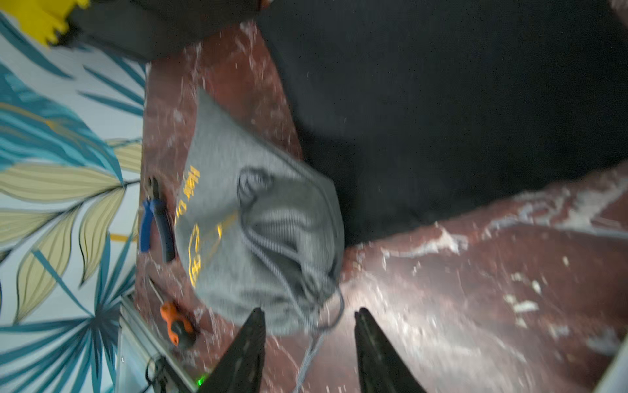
> If this photo were mirrored horizontally, which would appear on the right, the handle at <158, 208> or the grey pouch at <260, 231>?
the handle
> If the grey pouch at <260, 231> and the handle at <158, 208> traded places, would the handle at <158, 208> then be on the left or right of the grey pouch at <260, 231> in the photo?
right
